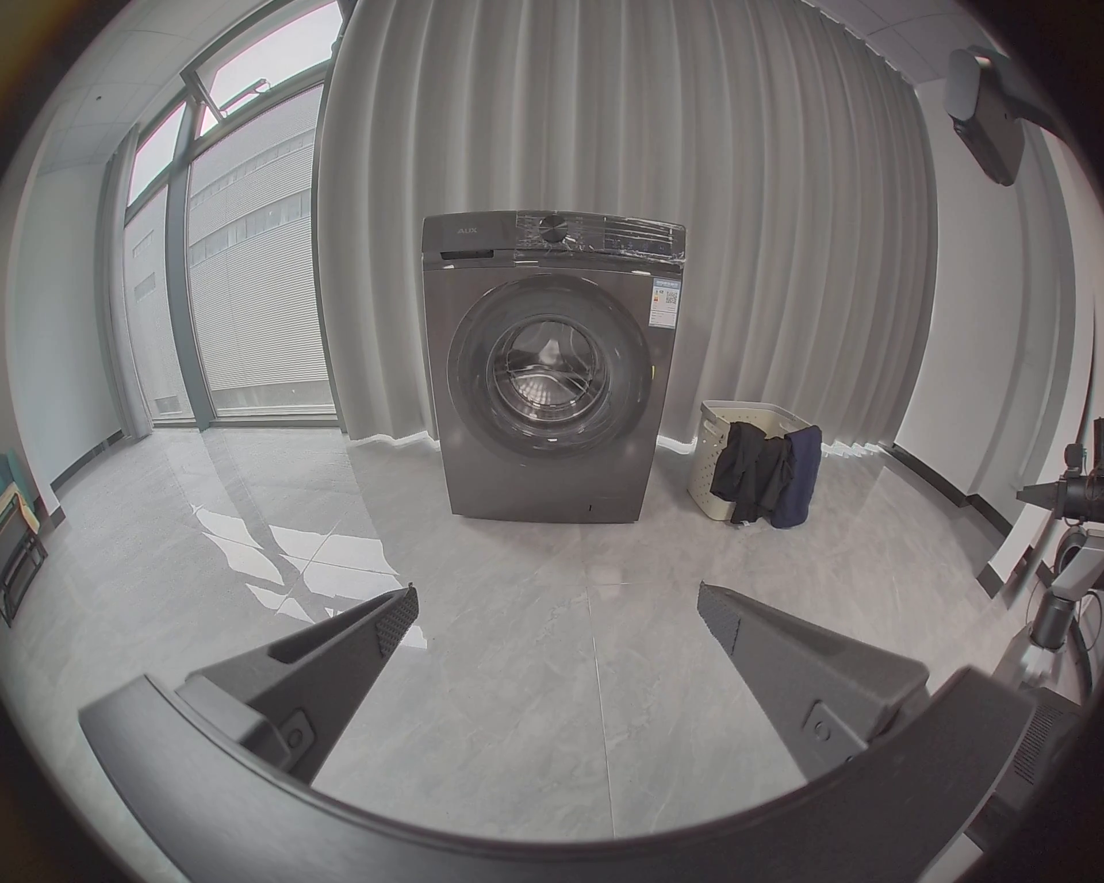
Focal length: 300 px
### To pick up the washing machine, how wide is it across? Use millimetres. Tell me briefly.
Approximately 585mm.

### Please tell me the depth of the basket as seen from the camera. Use millimetres. Tell me briefly.
993mm or so.

